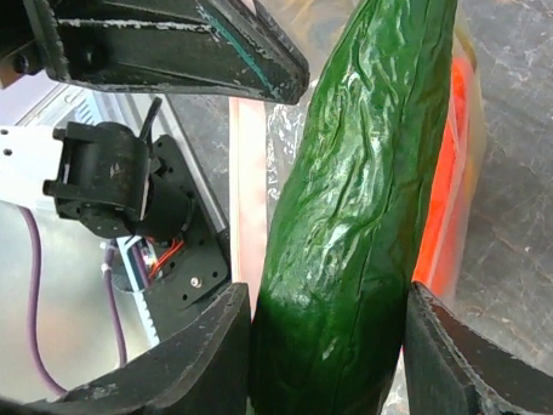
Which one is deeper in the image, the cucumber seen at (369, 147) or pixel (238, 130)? Pixel (238, 130)
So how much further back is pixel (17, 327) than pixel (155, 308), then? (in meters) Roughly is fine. 0.11 meters
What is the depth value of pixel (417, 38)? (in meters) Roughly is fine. 0.13 meters
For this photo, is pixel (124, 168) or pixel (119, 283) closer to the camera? Pixel (124, 168)
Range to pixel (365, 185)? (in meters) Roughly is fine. 0.13 meters
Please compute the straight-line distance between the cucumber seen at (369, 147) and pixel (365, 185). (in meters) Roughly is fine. 0.01 meters
